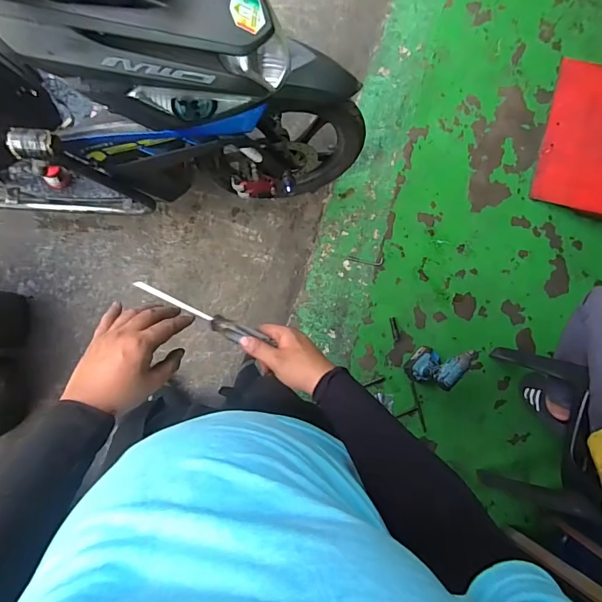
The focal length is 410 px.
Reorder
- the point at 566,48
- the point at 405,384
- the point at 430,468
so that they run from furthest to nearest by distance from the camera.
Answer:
the point at 566,48, the point at 405,384, the point at 430,468

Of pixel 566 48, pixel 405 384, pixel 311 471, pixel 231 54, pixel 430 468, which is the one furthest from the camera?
pixel 566 48

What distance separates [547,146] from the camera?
149.3 centimetres

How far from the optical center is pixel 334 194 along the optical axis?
4.650ft

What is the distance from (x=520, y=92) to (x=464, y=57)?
263 mm

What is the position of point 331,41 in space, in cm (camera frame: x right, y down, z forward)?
(11.7, -93.2, 146.0)

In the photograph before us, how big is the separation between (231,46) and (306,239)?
0.780 meters

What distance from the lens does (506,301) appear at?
1.452 metres

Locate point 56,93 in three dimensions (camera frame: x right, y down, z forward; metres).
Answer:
(-0.632, -0.544, 1.136)

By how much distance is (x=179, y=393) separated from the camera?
52.05 inches

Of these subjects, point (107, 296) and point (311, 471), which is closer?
point (311, 471)

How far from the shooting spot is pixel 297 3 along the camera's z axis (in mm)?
1459

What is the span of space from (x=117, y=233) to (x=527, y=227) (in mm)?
1474

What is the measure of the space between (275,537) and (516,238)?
1504mm

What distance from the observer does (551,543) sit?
1439mm

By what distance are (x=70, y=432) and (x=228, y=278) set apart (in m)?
1.003

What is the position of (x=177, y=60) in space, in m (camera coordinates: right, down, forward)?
(-0.183, -0.365, 0.641)

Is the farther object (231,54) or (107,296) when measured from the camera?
(107,296)

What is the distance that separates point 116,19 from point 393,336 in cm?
109.6

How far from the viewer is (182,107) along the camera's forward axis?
699mm

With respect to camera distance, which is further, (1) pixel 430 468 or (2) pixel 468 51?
(2) pixel 468 51

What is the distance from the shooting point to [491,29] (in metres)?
1.454

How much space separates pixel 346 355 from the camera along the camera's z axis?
4.433 ft
